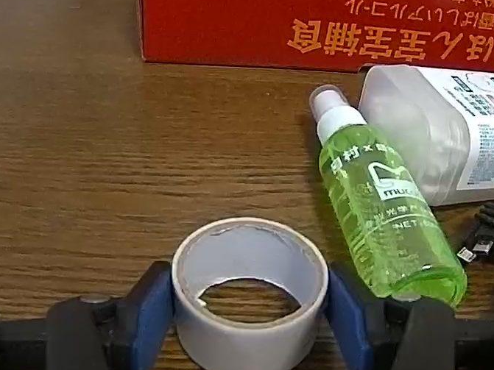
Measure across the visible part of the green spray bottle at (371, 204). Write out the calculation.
Real size ≈ 3.0 cm
Endpoints: (339, 223), (414, 181)
Size in the image = √((414 − 339)² + (223 − 181)²) = 86 px
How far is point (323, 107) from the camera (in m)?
0.247
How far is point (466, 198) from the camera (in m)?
0.214
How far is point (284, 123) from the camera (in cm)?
27.5
